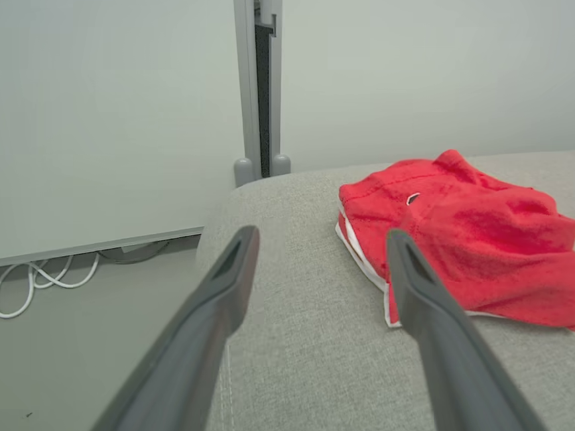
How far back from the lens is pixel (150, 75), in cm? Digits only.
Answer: 55.4
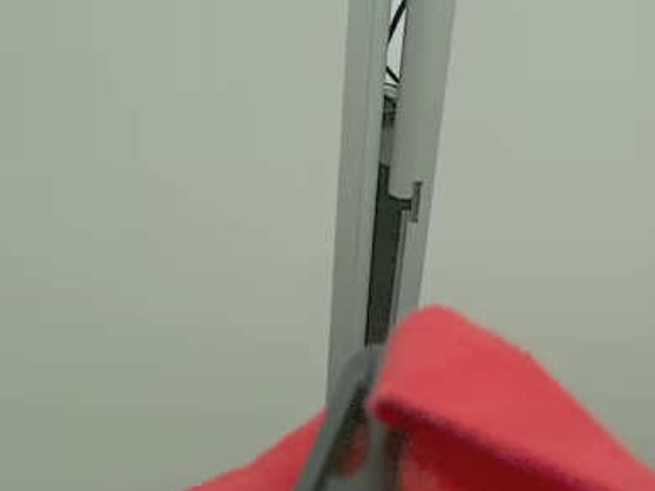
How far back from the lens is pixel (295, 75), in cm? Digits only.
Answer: 61.8
